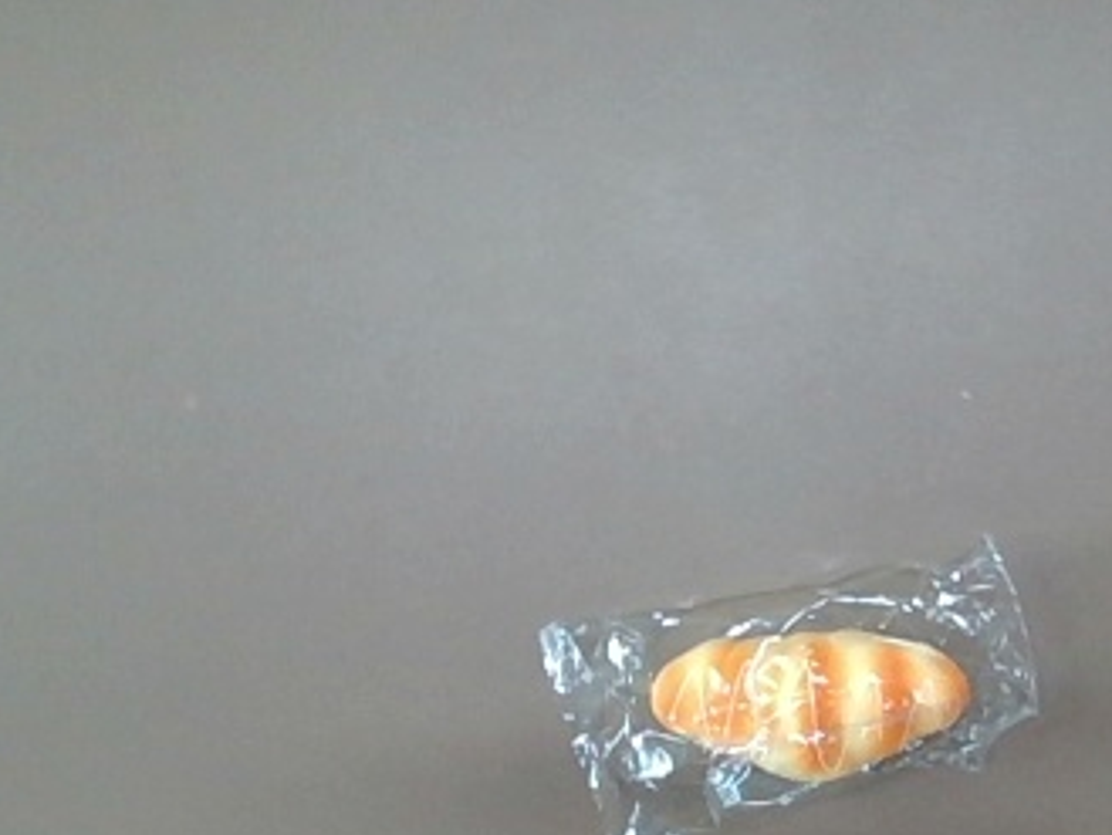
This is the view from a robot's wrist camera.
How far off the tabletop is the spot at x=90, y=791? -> 0.0 inches
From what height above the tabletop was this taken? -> 22.0 inches
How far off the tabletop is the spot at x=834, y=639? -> 0.6 inches
